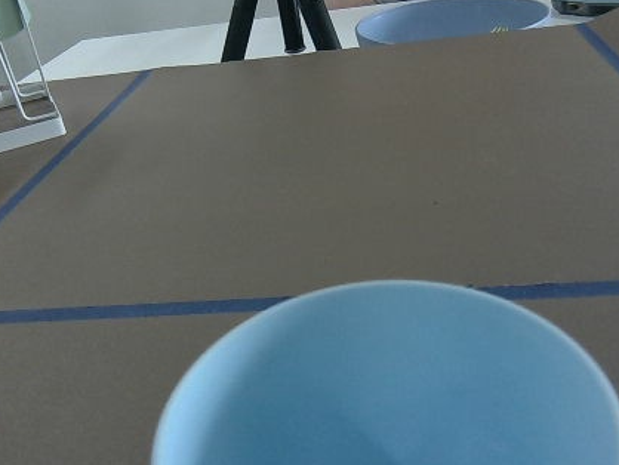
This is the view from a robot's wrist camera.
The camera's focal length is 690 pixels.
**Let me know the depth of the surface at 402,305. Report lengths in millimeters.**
146 mm

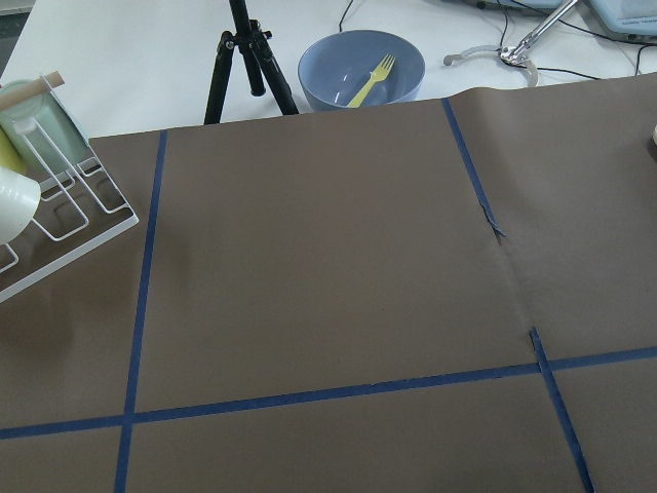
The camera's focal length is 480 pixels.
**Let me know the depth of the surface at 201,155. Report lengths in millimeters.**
639 mm

